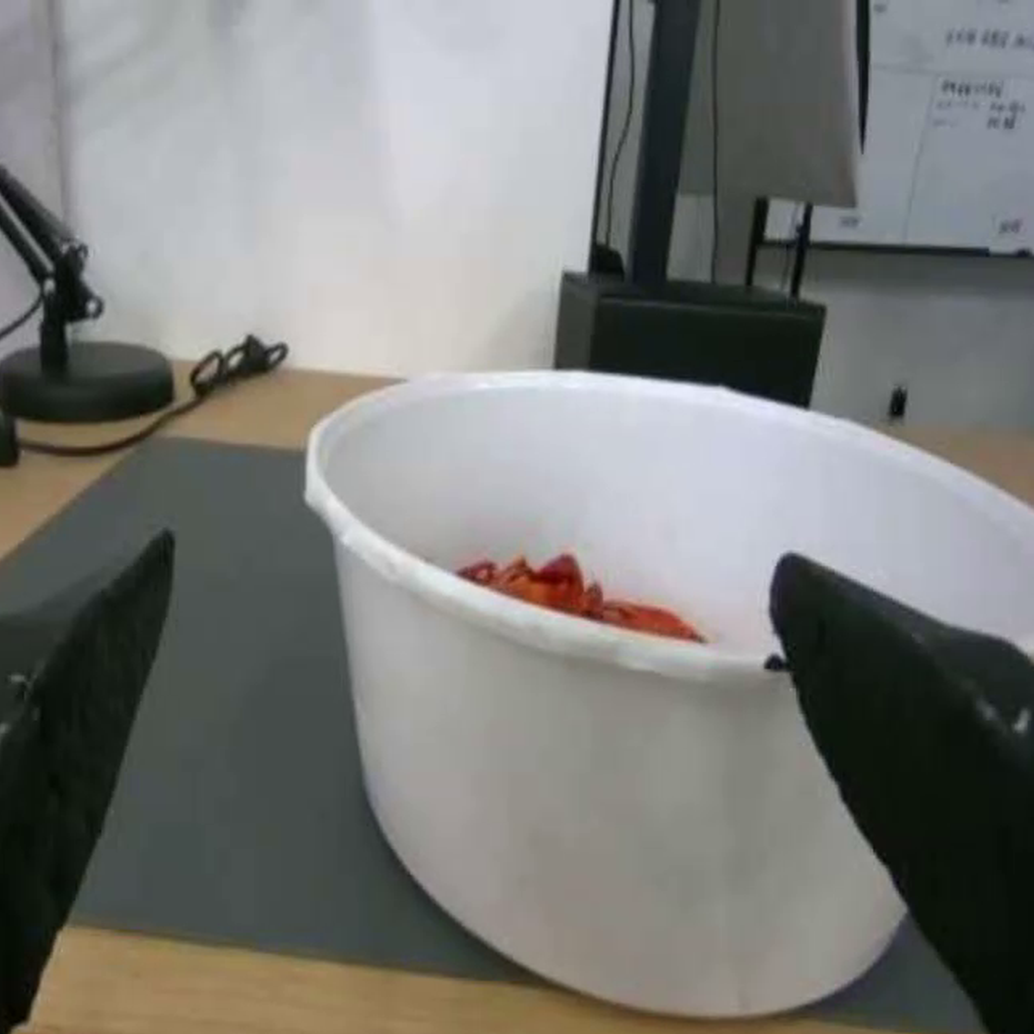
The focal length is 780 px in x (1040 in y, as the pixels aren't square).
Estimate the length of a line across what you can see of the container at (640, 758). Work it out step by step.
Real size: about 22.1 cm
Edges: (581, 989), (734, 394)
Apparent size = sqrt((734 - 581)^2 + (989 - 394)^2) = 614 px
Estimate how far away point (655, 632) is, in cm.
34.0
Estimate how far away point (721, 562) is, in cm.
35.3
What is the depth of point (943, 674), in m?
0.089
